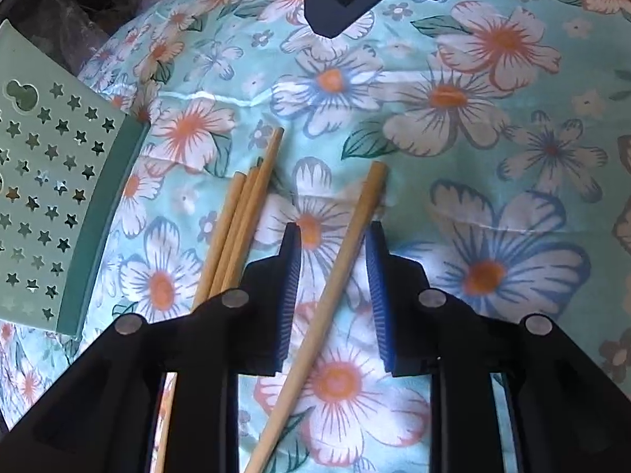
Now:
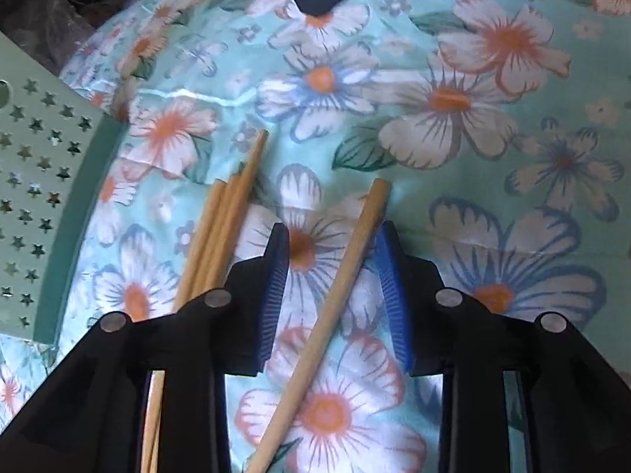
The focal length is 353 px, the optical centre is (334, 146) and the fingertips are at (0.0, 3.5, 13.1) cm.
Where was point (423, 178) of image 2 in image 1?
[423, 164]
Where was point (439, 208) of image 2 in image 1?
[438, 189]
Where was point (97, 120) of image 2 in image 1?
[120, 121]
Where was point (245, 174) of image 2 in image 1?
[263, 167]
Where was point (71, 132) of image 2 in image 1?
[95, 133]
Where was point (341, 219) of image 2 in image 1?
[346, 202]
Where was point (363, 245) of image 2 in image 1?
[363, 222]
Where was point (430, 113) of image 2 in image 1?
[429, 110]
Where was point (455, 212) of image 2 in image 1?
[454, 193]
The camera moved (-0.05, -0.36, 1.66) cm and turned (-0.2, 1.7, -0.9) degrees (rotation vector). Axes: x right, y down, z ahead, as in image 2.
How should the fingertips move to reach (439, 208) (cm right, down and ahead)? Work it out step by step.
Same point in image 1: (438, 189)
Lens distortion: too large to triangulate
Estimated depth: about 12.2 cm
Right of the camera: about 3.8 cm
Down from the camera: about 2.2 cm
Offset = (right, down, depth) - fingertips = (3.8, 2.2, 12.2) - (0.0, 3.5, 13.1) = (3.8, -1.3, -0.9) cm
If I closed now, would that point be between the fingertips? maybe
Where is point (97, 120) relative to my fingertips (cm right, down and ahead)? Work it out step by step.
Same point in image 1: (120, 121)
Lens distortion: too large to triangulate
Estimated depth: about 20.4 cm
Right of the camera: about -16.4 cm
Down from the camera: about -1.8 cm
Offset = (right, down, depth) - fingertips = (-16.4, -1.8, 20.4) - (0.0, 3.5, 13.1) = (-16.4, -5.3, 7.3) cm
If I closed now, would that point be between the fingertips? no
